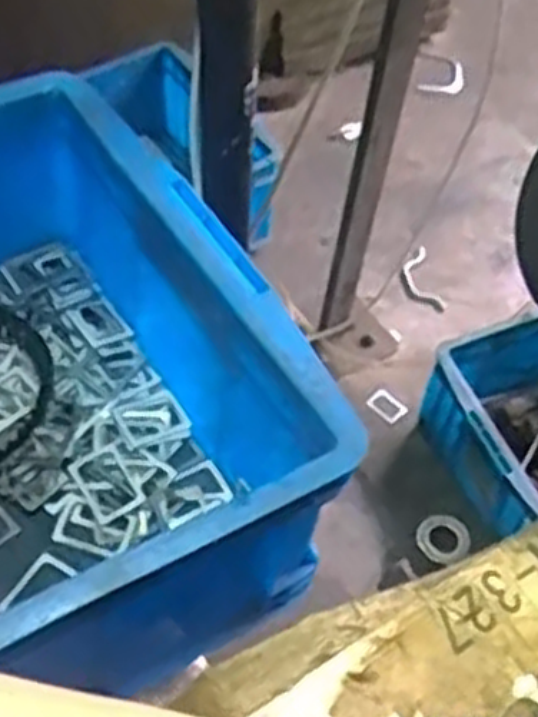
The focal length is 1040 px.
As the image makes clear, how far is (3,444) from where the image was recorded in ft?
2.267

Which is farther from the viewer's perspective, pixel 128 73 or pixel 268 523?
pixel 128 73

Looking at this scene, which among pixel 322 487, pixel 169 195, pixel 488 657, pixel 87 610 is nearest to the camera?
pixel 488 657

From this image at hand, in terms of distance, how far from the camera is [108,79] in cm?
160.4

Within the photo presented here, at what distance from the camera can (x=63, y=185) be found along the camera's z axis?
29.30 inches

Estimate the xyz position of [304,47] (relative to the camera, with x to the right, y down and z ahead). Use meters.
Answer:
(0.059, -0.512, 1.786)

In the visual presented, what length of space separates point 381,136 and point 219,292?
684 millimetres

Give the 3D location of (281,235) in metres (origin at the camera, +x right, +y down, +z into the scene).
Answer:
(0.019, -0.184, 1.599)

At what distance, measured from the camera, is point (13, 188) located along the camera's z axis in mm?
732

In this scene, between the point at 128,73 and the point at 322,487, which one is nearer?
the point at 322,487

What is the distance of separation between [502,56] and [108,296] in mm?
1536

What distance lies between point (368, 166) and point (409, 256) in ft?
1.293

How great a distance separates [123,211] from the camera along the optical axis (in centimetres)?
69.5

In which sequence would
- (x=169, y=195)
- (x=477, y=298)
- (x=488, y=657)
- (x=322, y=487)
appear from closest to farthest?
(x=488, y=657) → (x=322, y=487) → (x=169, y=195) → (x=477, y=298)

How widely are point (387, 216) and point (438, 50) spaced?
42.2 centimetres

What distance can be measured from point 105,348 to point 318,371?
0.228 meters

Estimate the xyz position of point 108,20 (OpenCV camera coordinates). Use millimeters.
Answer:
(-231, -481, 1550)

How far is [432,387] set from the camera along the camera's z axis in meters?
1.372

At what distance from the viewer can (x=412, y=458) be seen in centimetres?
145.1

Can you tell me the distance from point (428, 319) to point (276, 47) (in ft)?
1.783

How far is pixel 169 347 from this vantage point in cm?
73.0

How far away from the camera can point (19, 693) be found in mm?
280

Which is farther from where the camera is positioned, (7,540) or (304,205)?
(304,205)
